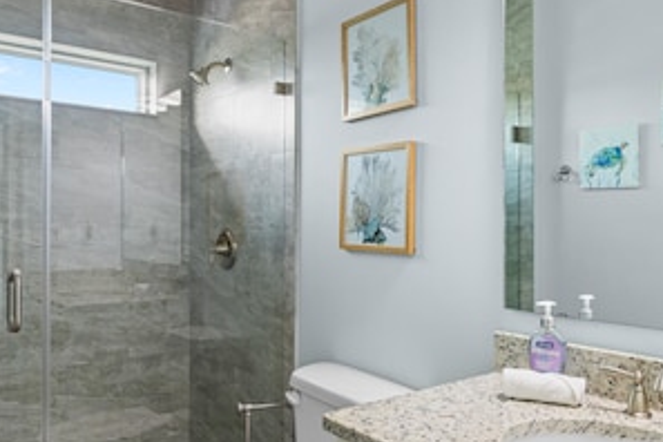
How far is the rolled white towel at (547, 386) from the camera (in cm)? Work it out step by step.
Edges: (500, 382), (585, 392)
Actual size ≈ 16.9 cm
Apparent size = √((585 - 500)² + (392 - 382)²) = 86 px
Focal length ≈ 590 px
Distance = focal length · actual size / apparent size = 590 · 16.9 / 86 = 115.9 cm
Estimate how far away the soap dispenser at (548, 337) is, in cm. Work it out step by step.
Edges: (547, 300), (547, 373)
Actual size ≈ 15.3 cm
Apparent size = 373 - 300 = 73 px
Distance = focal length · actual size / apparent size = 590 · 15.3 / 73 = 123.7 cm
